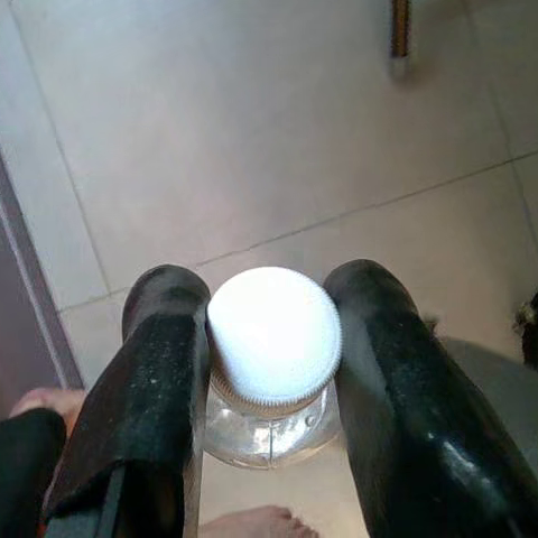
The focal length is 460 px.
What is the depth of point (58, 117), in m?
0.682
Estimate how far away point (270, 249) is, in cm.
66.3
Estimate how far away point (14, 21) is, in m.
0.680
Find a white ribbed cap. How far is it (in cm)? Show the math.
Location: (275, 337)
Endpoints: (269, 267), (281, 408)
Span in pixels = sqrt((281 - 269)**2 + (408 - 267)**2) = 142 px
Physical span ~ 2.6 cm
Depth = focal length * physical span / span in pixels = 460 * 2.6 / 142 = 8.4 cm
